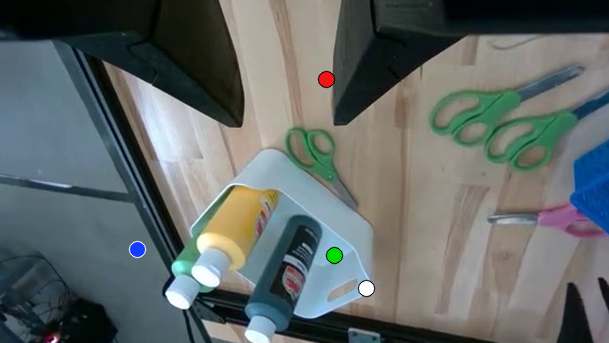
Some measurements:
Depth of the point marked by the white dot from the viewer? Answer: About 39.5 cm from the camera.
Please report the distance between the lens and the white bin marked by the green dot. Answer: That's 49.0 cm.
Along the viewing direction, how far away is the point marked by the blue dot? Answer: Estimated at 240.8 cm.
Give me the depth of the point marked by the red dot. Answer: That's 34.6 cm.
